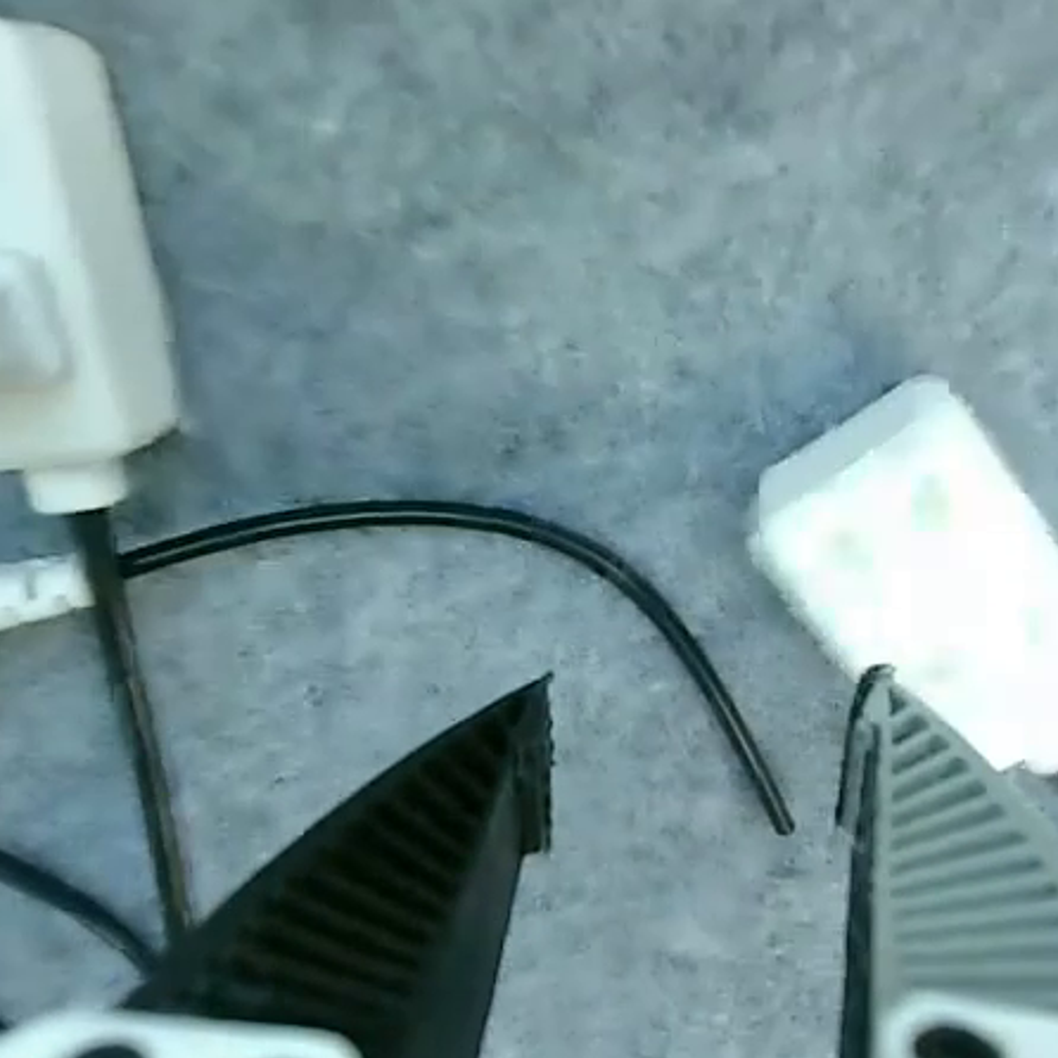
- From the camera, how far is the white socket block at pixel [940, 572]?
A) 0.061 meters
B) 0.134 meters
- B
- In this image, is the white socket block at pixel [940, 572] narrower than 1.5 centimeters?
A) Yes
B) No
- B
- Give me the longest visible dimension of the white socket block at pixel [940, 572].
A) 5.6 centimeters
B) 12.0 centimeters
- A
